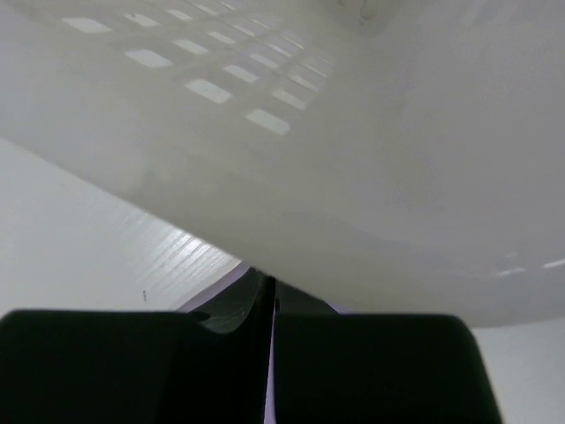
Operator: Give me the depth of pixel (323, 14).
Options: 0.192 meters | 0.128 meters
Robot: 0.128 meters
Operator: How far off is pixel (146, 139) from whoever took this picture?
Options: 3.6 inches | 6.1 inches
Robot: 6.1 inches
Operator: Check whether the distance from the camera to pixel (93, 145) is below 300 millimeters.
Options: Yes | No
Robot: Yes
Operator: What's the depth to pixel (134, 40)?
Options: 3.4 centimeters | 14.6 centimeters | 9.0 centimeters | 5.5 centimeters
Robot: 14.6 centimeters
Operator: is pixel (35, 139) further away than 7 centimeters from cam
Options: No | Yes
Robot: Yes
